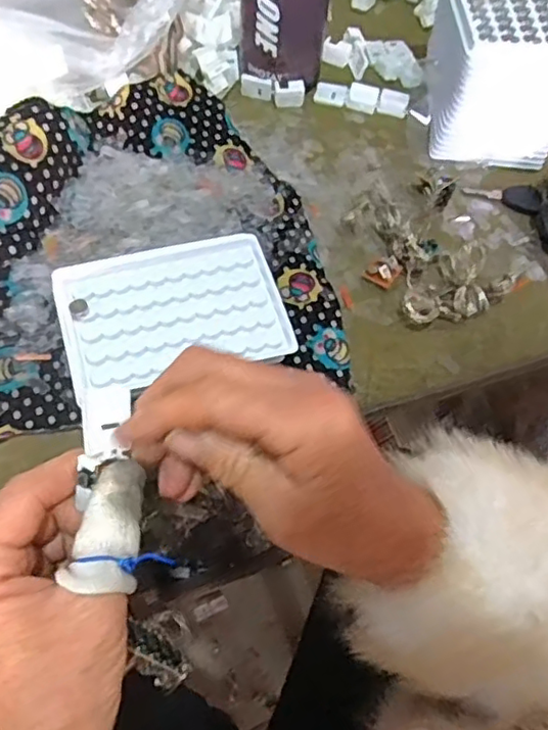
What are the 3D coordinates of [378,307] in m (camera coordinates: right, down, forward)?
(0.073, -0.040, 0.445)

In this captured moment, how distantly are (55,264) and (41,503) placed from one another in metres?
0.234

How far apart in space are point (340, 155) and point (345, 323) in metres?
0.172

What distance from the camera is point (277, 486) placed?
0.242 m

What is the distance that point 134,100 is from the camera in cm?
50.2

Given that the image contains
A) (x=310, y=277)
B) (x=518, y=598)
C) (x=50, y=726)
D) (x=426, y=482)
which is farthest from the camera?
(x=310, y=277)

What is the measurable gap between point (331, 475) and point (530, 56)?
390mm

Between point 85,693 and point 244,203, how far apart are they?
13.97 inches

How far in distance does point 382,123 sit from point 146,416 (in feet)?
1.343

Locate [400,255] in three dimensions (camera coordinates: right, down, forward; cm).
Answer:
(9.0, -7.7, 45.5)

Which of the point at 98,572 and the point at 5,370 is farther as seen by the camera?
the point at 5,370

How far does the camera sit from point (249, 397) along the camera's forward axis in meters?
0.234

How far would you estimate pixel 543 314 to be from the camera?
45.2cm

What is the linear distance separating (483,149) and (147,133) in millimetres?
264

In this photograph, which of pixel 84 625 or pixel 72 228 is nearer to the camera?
pixel 84 625

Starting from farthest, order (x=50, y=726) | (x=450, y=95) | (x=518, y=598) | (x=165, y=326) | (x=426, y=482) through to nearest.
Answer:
(x=450, y=95) → (x=165, y=326) → (x=426, y=482) → (x=518, y=598) → (x=50, y=726)

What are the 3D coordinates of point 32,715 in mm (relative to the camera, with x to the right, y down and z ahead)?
(-85, 123, 214)

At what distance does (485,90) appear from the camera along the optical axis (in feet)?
1.568

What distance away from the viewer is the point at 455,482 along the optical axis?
28.1 centimetres

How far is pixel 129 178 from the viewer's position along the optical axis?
1.585 ft

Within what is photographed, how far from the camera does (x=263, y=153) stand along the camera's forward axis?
521 mm

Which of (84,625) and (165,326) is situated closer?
(84,625)

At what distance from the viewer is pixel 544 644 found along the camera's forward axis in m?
0.248
